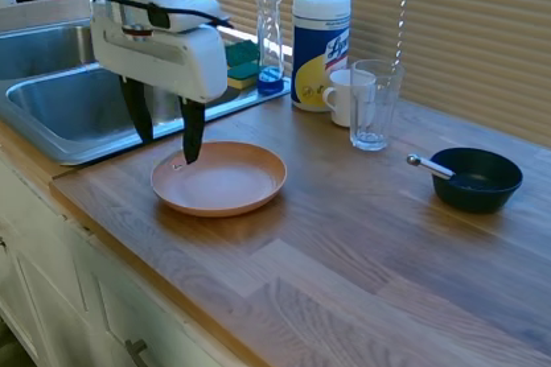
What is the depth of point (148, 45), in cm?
58.0
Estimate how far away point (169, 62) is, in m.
0.566
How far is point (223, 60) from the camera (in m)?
0.556
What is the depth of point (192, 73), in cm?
55.0
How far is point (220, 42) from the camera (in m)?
0.548
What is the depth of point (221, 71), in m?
0.557
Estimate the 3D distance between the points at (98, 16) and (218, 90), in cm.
18.2
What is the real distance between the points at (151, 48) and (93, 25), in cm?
10.2
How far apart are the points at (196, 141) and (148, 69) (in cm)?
10.1
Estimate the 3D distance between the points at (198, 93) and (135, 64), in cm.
10.5
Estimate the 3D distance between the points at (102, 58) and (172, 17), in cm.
17.7
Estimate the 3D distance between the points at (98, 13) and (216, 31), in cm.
16.3
